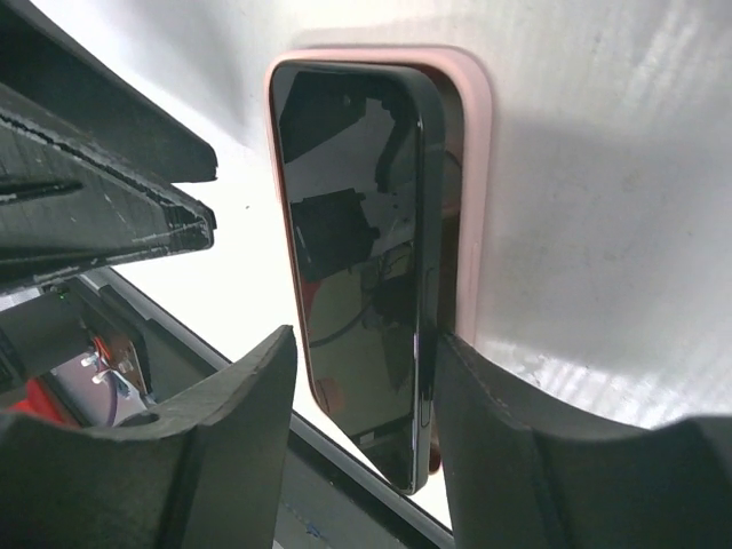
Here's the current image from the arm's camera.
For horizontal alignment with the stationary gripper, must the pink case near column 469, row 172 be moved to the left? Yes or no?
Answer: yes
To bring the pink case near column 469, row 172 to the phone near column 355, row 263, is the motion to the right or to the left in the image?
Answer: left
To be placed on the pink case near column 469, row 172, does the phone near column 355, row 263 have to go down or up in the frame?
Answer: up
